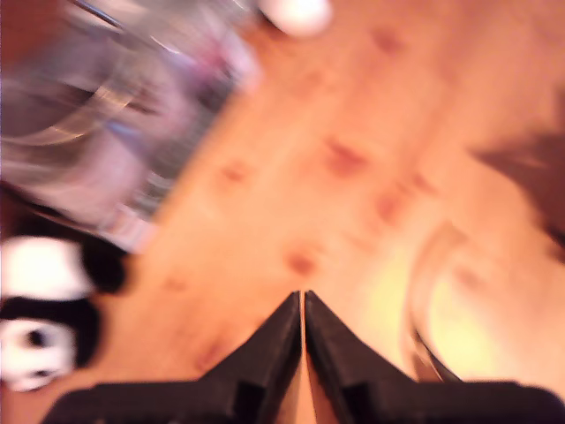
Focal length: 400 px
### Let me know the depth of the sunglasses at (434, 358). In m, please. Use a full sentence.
The distance from the camera to the sunglasses at (434, 358) is 0.315 m.

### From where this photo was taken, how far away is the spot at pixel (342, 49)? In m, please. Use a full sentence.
From where the picture was taken, the spot at pixel (342, 49) is about 0.502 m away.

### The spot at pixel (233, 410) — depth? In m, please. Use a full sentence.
The spot at pixel (233, 410) sits 0.054 m from the camera.

